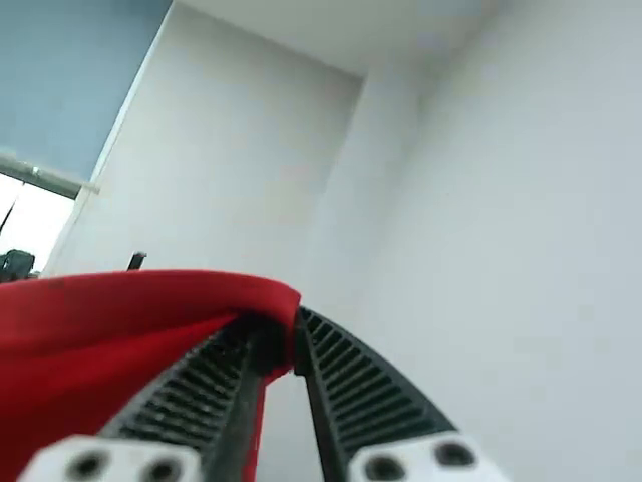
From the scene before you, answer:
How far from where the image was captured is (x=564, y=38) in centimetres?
72.5

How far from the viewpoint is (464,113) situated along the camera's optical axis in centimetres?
97.1

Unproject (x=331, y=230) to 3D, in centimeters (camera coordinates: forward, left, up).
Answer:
(114.9, -4.0, 1.1)

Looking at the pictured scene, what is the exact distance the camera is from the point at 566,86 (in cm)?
66.9

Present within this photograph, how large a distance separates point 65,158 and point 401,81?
1038 mm

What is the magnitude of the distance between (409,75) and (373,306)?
69.5 cm

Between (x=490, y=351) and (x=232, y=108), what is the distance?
108.6 centimetres

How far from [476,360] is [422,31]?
0.921m

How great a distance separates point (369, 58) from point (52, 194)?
102.0 centimetres

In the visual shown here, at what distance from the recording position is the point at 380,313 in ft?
3.158

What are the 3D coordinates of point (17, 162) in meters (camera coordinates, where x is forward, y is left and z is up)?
(1.383, 0.902, 0.220)

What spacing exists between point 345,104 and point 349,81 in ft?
0.276

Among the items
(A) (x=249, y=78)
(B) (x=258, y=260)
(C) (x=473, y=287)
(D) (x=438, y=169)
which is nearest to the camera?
(C) (x=473, y=287)

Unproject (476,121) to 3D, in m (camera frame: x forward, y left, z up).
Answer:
(0.899, -0.318, 0.224)

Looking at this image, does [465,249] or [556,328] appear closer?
[556,328]

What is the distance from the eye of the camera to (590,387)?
1.433 feet

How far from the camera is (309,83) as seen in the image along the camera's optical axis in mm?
1437

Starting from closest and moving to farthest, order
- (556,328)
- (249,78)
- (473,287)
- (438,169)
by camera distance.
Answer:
(556,328), (473,287), (438,169), (249,78)

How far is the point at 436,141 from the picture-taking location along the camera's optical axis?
1053 millimetres

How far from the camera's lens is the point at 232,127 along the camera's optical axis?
1.385 metres

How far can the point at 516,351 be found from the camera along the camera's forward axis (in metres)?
0.549

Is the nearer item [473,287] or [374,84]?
[473,287]

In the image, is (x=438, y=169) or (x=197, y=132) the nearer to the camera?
(x=438, y=169)
